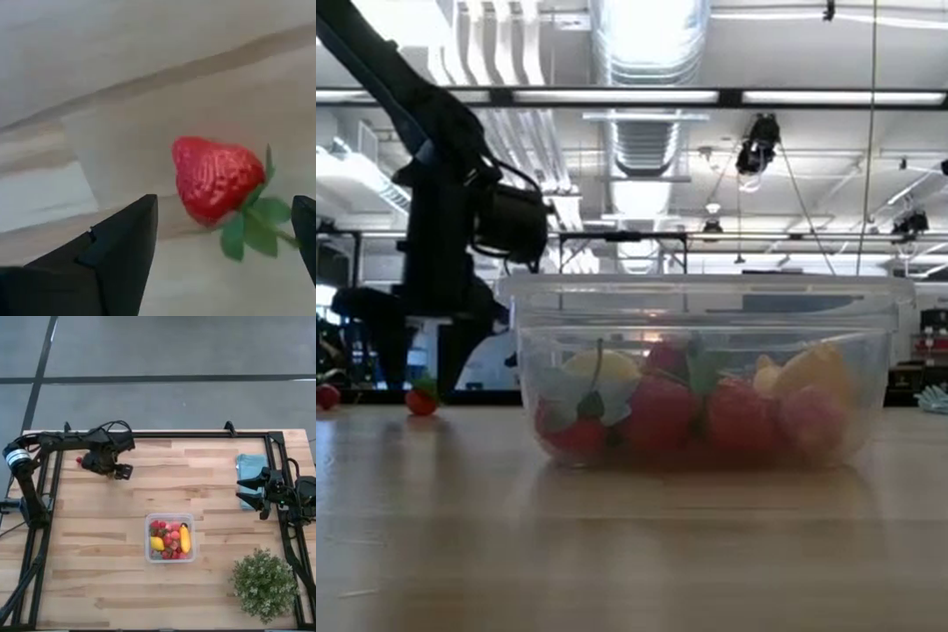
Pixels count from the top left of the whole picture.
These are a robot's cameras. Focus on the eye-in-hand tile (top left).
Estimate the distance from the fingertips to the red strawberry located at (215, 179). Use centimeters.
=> About 1.1 cm.
